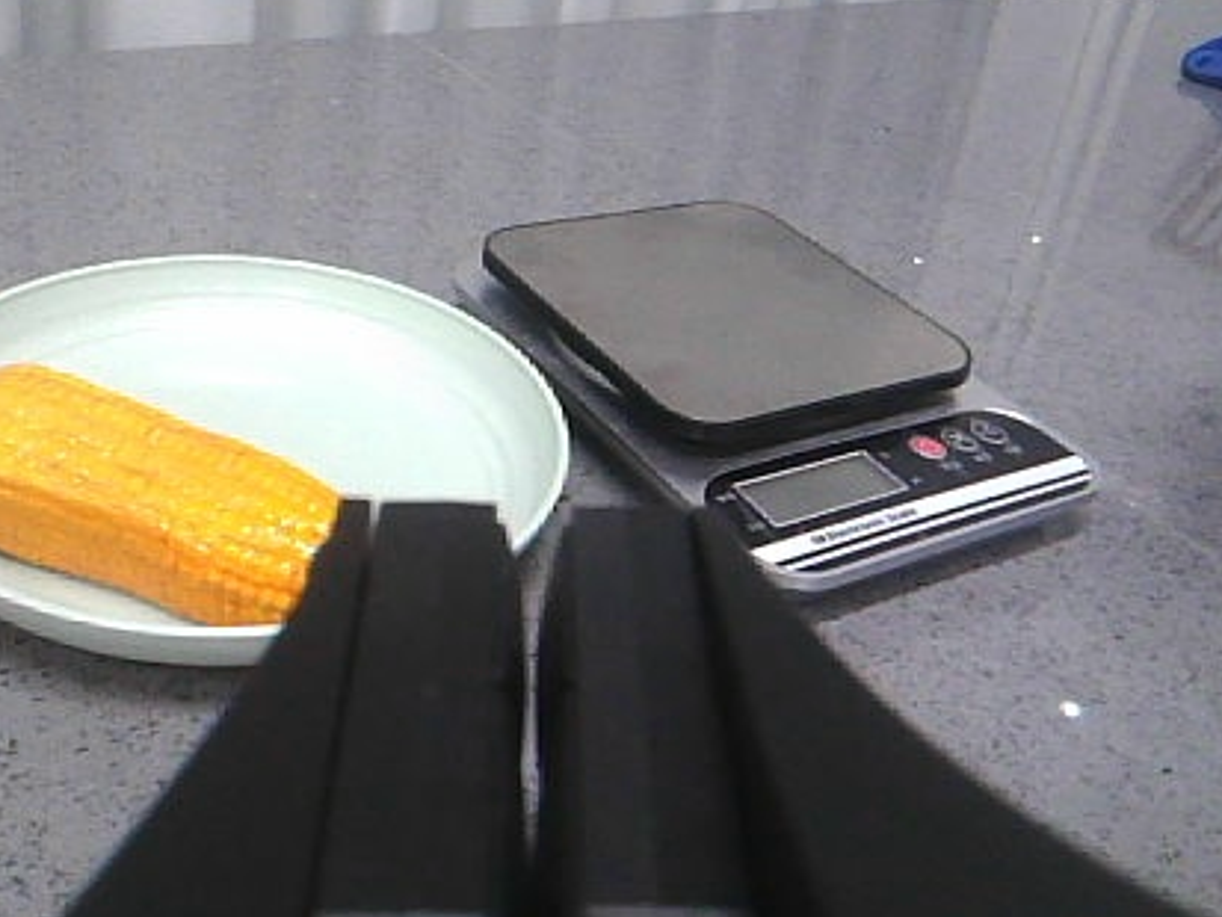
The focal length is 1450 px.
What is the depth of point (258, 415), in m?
0.468
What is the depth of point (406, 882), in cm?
7.4
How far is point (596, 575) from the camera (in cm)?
10.5
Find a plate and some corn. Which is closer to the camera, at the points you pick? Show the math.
Plate: pixel (338, 368), depth ≈ 49.7 cm
Corn: pixel (48, 468), depth ≈ 37.4 cm
Compare the depths: 37.4 < 49.7
Closer to the camera: corn
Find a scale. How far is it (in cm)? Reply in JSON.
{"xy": [747, 368], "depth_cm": 47.6}
